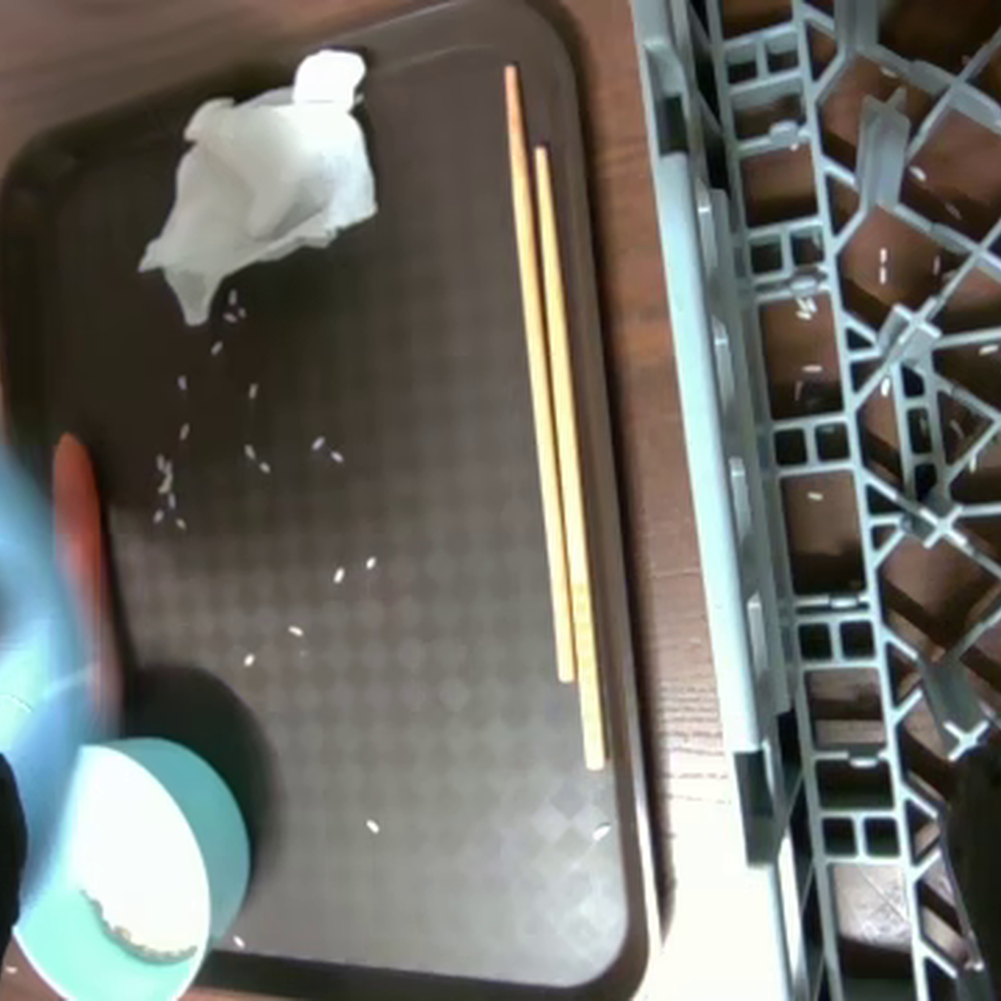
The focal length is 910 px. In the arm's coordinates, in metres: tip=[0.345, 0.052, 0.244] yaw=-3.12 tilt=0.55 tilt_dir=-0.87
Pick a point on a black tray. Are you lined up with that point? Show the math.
Black tray: pixel (399, 721)
Going straight down, the gripper lands at: (705, 621)
Gap right in the image: about -0.140 m
Gap up in the image: about -0.064 m
Image right, in the arm's axes = (cos(yaw), sin(yaw)) = (cos(-3.12), sin(-3.12)) = (-1.000, -0.022)
Image up, in the arm's axes = (-sin(yaw), cos(yaw)) = (0.022, -1.000)
Move = gap right * image right + gap up * image up = -0.140 * (-1.000, -0.022) + (-0.064) * (0.022, -1.000) = (0.139, 0.067) m
Target = tip + move = (0.345, 0.052) + (0.139, 0.067) = (0.484, 0.119) m
Length of the move = sqrt(0.139^2 + 0.067^2) = 0.154 m
Lined up (within 0.02 m)? 0.154 >= 0.02, so no
